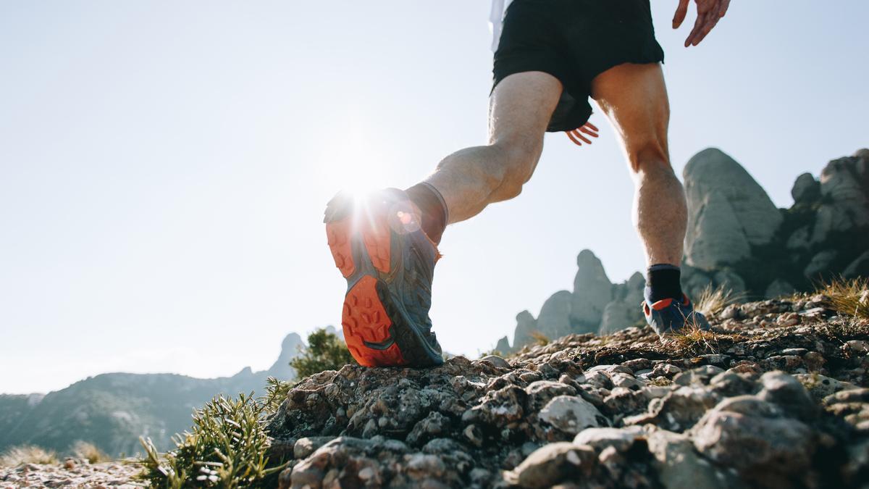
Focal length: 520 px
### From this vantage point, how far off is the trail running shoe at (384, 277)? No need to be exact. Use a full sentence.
From the look of it, the trail running shoe at (384, 277) is 78cm from the camera.

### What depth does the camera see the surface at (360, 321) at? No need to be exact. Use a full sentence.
From the lens, the surface at (360, 321) is about 79cm away.

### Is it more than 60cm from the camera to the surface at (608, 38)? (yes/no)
yes

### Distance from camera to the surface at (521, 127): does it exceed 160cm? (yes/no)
no

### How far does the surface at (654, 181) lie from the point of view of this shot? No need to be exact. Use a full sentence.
The surface at (654, 181) lies at roughly 117cm from the camera.

